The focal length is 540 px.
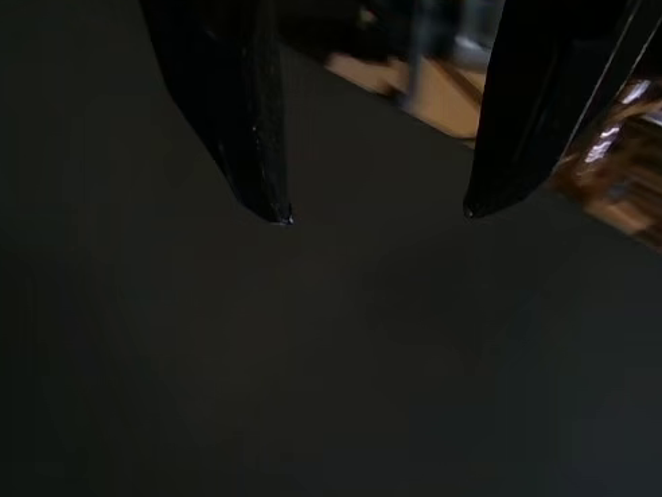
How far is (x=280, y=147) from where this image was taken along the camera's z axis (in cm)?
9.4

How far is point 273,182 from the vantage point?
9.3 centimetres

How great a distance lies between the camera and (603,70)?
0.072m

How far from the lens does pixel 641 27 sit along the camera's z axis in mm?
68

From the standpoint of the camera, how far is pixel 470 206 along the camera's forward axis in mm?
100

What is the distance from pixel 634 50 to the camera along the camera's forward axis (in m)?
0.070

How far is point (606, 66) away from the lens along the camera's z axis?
0.234 feet

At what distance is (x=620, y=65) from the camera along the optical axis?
0.232ft

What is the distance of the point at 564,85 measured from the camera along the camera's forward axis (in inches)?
2.91
